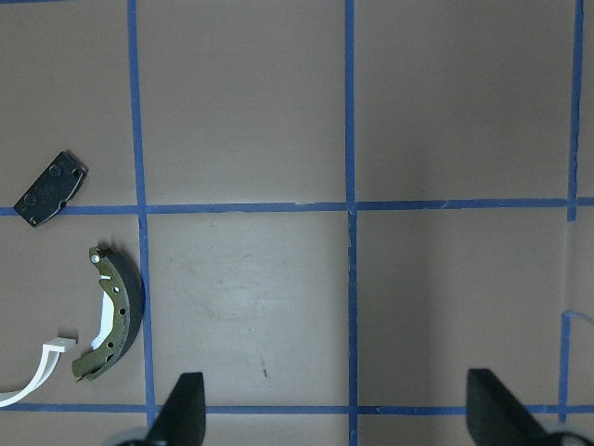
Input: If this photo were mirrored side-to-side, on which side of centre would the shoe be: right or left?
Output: Right.
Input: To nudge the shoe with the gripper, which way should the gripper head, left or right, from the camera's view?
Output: Left.
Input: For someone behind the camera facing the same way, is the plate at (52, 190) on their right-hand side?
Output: No.
